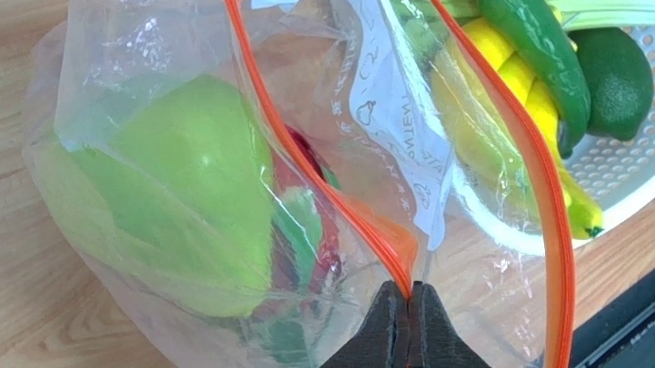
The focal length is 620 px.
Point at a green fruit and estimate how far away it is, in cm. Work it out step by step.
Location: (612, 58)
Opposite edges: (606, 27), (626, 139)
Size in the image = √((626 − 606)² + (139 − 27)²) = 114 px
Physical size ≈ 7.8 cm
Distance from the camera = focal length × physical size ÷ size in the image = 620 × 7.8 ÷ 114 = 42.4 cm
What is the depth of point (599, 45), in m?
0.42
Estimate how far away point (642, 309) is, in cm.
52.4
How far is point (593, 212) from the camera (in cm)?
31.3
